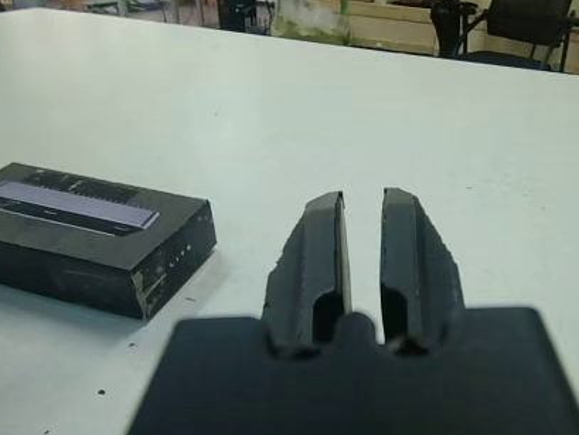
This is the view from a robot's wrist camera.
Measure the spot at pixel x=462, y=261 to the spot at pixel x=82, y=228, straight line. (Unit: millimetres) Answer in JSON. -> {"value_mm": 176}
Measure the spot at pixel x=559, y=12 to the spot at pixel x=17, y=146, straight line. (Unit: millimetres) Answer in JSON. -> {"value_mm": 2508}
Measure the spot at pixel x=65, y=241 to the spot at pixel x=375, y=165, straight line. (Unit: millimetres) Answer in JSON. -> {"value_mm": 201}
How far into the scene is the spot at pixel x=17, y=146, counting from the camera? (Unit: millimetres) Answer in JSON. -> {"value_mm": 342}
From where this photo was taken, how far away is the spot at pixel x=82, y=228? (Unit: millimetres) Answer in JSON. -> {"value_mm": 197}
